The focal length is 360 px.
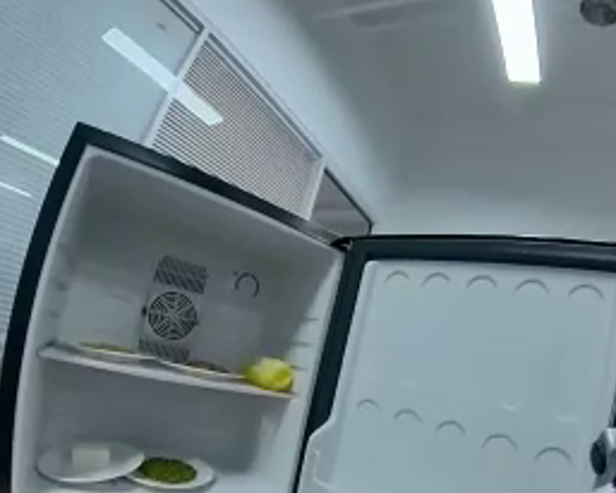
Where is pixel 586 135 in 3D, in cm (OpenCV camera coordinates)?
(216.7, -106.5, 252.6)

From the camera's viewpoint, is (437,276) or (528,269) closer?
(528,269)

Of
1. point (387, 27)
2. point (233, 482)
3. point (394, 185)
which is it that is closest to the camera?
point (233, 482)

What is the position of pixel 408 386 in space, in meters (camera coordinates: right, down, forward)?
(0.122, 0.169, 0.407)

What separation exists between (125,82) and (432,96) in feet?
8.797

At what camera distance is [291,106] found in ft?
7.779

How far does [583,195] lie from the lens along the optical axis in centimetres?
237.0

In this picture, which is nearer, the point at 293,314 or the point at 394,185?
the point at 293,314

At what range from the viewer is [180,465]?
0.510 metres

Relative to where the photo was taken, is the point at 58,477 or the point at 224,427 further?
the point at 224,427

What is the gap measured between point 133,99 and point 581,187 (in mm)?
2900

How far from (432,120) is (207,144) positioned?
2.494 m

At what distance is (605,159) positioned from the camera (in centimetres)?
235.7

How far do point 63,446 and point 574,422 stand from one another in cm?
70.1

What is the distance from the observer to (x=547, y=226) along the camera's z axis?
8.079 feet

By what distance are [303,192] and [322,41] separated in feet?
3.628

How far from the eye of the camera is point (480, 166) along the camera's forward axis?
303.2 centimetres

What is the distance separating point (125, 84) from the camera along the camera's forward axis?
4.948 ft

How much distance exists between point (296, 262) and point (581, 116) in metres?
3.226

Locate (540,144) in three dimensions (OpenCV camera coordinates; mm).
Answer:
(1870, -967, 2751)

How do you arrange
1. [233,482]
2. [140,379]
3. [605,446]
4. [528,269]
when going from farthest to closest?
[140,379], [233,482], [528,269], [605,446]

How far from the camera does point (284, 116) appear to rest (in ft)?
7.485

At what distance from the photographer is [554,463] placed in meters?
0.261
